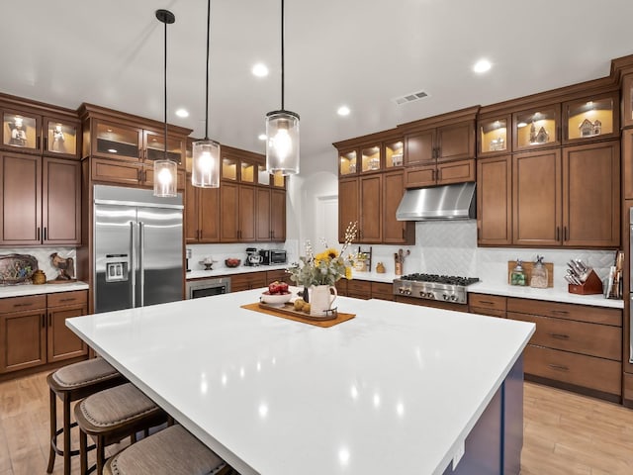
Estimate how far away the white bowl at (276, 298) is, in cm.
232.8
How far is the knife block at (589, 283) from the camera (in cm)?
319.5
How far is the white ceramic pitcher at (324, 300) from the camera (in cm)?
201.0
